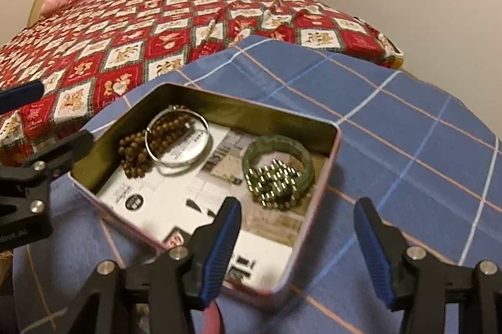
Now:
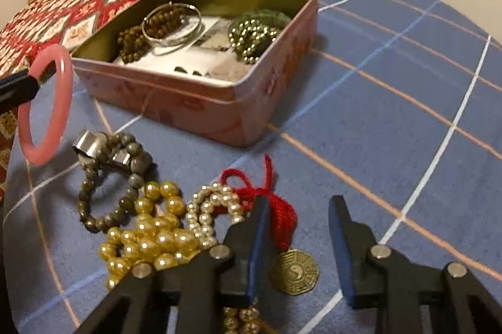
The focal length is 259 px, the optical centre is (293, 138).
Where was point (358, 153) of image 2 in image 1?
[375, 311]
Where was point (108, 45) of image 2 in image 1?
[109, 152]
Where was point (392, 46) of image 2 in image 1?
[408, 175]
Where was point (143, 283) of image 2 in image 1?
on the gripper
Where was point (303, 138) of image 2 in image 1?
[327, 301]
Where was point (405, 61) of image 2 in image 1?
[419, 196]
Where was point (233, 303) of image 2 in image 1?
on the gripper
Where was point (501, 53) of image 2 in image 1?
out of view
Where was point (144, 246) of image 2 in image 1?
out of view
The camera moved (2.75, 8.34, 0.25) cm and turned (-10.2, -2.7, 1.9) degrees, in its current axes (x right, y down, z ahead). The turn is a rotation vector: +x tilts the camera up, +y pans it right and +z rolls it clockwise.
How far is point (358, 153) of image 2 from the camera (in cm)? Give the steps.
Match in image 1: (375, 311)
Lens distortion: too large to triangulate
Depth by eye ≈ 15.9 cm
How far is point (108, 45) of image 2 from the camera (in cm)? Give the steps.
Match in image 1: (109, 152)
Lens distortion: too large to triangulate
Depth by eye ≈ 21.0 cm
